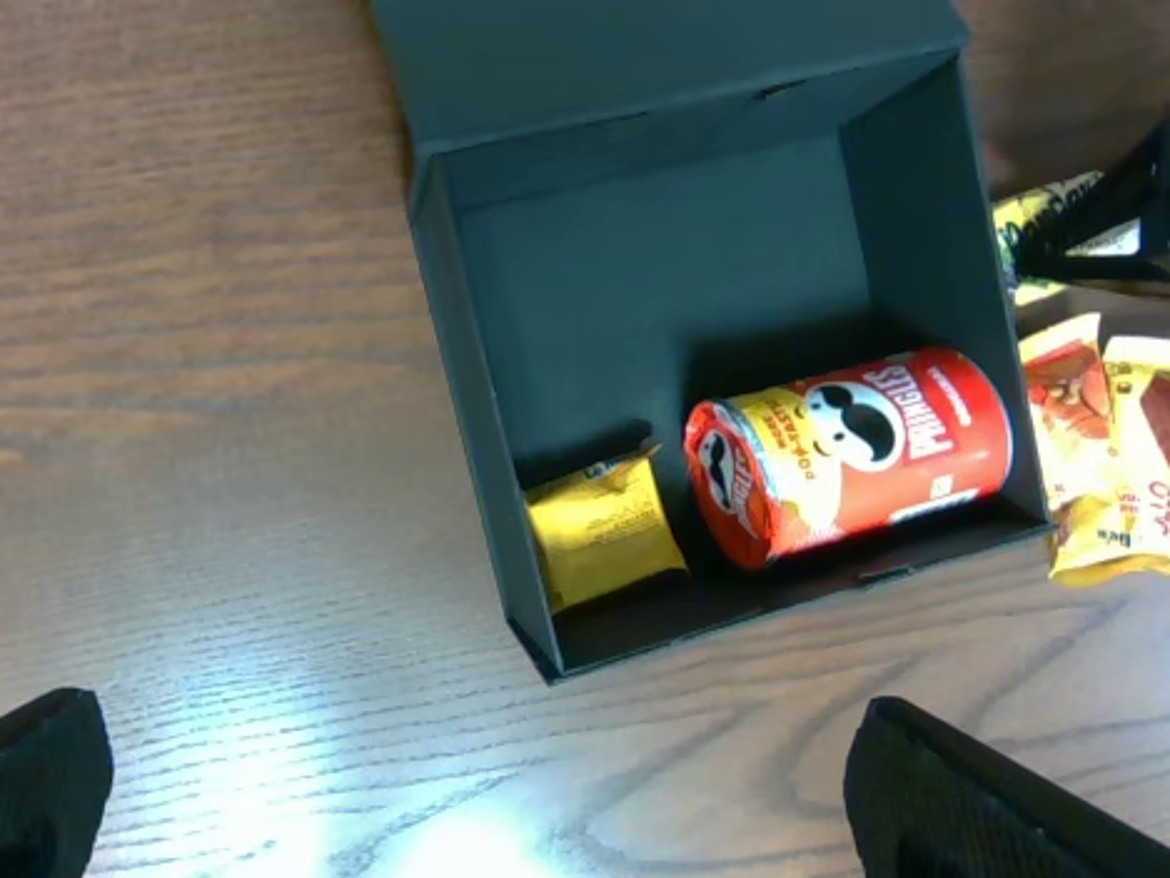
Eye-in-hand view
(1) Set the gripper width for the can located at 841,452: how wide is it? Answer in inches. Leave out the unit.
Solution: 2.5
